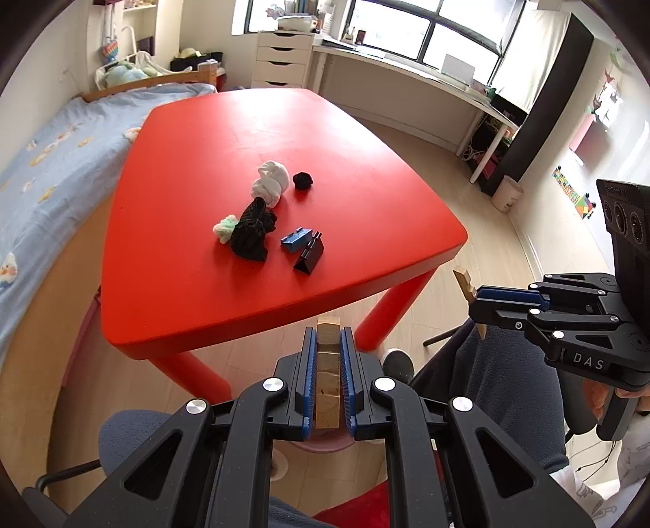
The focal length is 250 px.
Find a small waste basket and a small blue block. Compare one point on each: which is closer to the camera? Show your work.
Small waste basket: pixel (508, 191), depth ~ 133.8 cm
Small blue block: pixel (299, 239), depth ~ 26.4 cm
Comparison: 26.4 < 133.8
Closer: small blue block
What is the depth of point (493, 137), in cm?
143.4
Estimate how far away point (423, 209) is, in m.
0.368
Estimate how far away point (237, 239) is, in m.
0.236
